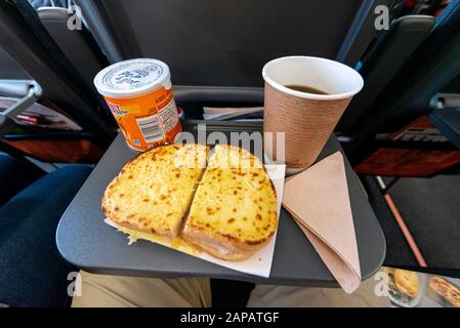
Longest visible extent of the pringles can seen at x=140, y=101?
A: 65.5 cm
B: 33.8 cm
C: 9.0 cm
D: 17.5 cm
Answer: C
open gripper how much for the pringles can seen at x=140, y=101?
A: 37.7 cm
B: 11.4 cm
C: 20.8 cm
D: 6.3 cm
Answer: D
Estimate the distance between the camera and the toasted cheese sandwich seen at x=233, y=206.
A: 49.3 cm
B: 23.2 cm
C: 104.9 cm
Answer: B
